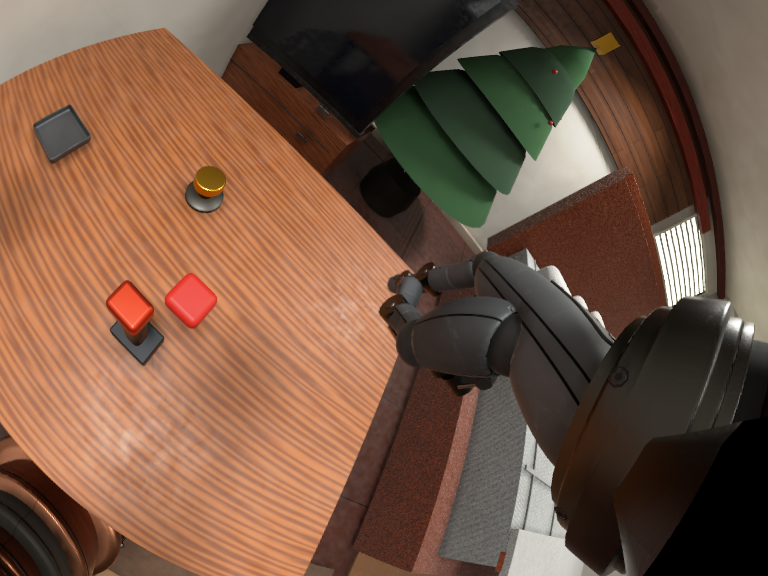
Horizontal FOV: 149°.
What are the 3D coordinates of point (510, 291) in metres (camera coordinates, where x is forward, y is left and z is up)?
(0.085, -0.039, -0.001)

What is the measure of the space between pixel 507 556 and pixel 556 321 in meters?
1.257

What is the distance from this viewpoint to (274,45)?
1.160 m

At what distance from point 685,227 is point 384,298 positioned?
3514 millimetres

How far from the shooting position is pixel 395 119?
145.1cm

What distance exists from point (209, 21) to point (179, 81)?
792 millimetres

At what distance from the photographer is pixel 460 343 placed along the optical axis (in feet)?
0.267

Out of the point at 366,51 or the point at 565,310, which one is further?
the point at 366,51

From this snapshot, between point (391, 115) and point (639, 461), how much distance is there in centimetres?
174.9

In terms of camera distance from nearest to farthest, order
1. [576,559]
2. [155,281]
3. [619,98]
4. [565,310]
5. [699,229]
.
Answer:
1. [565,310]
2. [155,281]
3. [576,559]
4. [619,98]
5. [699,229]

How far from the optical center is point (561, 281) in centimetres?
165.0

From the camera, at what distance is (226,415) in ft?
1.369

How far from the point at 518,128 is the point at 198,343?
1.652 metres

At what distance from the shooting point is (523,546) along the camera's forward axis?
750mm

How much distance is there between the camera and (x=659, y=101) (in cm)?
137.1

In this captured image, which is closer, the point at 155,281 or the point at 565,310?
the point at 565,310

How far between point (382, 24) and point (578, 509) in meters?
1.568

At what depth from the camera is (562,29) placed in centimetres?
139.9

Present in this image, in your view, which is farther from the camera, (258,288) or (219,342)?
(258,288)

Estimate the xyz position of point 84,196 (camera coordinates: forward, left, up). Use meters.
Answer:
(0.327, 0.564, 0.172)

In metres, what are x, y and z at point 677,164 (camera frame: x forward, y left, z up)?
(1.615, -2.805, 1.180)

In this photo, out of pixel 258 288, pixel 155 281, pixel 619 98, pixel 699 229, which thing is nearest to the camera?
pixel 155 281

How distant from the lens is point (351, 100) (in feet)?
4.235
